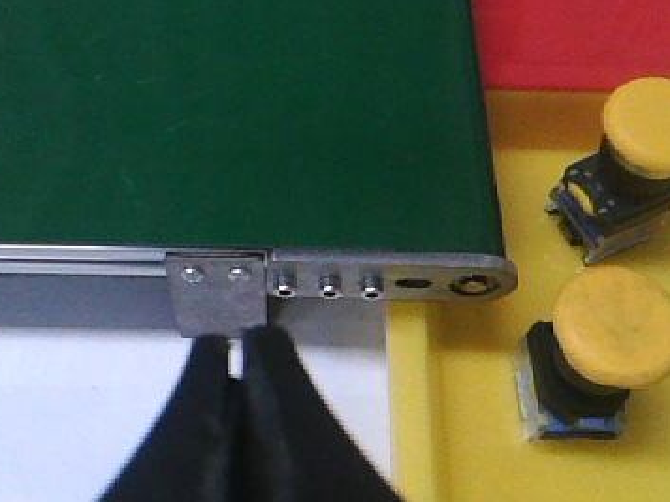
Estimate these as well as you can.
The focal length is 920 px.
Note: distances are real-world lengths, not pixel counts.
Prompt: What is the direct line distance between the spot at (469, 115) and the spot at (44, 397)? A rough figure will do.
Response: 187 mm

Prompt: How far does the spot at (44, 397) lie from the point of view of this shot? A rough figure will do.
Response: 345 mm

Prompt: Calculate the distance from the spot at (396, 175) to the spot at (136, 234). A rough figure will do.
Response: 90 mm

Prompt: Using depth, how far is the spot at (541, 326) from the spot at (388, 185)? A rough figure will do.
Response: 72 mm

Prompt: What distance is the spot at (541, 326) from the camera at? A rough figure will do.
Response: 331 mm

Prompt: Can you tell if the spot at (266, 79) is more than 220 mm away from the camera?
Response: Yes

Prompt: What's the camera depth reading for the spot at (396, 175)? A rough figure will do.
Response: 317 mm

